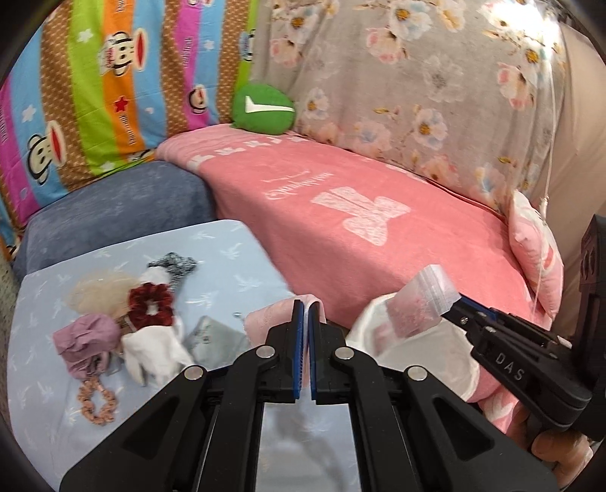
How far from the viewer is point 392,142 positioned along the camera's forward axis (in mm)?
929

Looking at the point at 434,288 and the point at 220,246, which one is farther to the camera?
the point at 220,246

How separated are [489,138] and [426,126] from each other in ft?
0.931

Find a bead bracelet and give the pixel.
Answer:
(99,401)

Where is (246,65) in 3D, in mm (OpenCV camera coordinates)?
(-333, -981, 942)

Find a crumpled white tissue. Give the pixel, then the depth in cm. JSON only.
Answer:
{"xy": [152, 352], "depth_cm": 21.0}

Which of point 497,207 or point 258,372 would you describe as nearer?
point 258,372

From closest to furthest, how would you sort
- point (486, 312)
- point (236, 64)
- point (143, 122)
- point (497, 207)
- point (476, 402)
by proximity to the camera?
point (486, 312) → point (476, 402) → point (143, 122) → point (497, 207) → point (236, 64)

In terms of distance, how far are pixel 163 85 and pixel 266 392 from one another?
108.7 cm

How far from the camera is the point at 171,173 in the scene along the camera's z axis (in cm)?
73.3

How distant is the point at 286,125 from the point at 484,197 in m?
1.055

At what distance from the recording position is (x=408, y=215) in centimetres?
62.2

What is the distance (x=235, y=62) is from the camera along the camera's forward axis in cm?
86.7

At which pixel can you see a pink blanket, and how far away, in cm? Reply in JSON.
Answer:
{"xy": [379, 227], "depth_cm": 54.1}

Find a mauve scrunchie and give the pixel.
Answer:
(87,341)

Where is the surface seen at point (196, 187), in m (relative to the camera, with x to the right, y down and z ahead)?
(-0.383, -0.206, 0.712)

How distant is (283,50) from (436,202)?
1.053 meters

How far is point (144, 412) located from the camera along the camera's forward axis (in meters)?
0.041

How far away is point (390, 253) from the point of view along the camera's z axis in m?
0.475

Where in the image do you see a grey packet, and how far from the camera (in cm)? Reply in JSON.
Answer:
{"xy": [212, 337], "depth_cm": 30.0}

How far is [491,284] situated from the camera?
0.440 m

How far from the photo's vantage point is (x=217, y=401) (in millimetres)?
61

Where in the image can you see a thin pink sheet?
[263,322]
